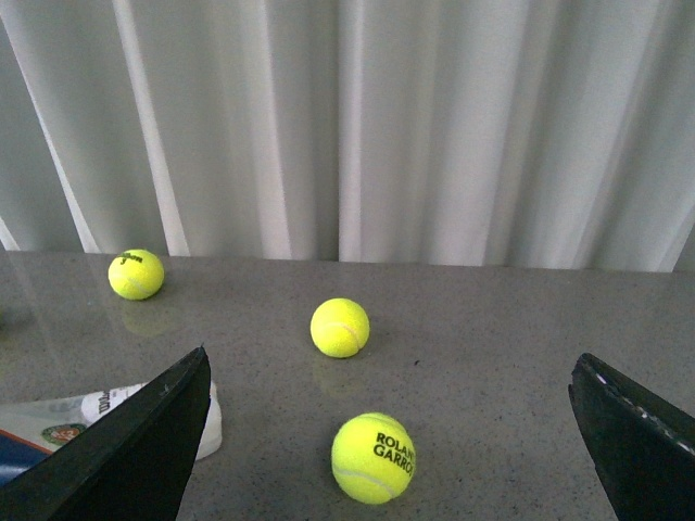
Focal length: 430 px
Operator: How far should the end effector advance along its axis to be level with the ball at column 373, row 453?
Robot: Close to 14 centimetres.
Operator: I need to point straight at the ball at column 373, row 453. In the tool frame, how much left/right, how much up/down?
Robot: The gripper should go 1 centimetre right and 22 centimetres down.
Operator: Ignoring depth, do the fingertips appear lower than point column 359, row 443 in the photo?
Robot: No.
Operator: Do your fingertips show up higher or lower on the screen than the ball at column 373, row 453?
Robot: The fingertips are higher in the image.
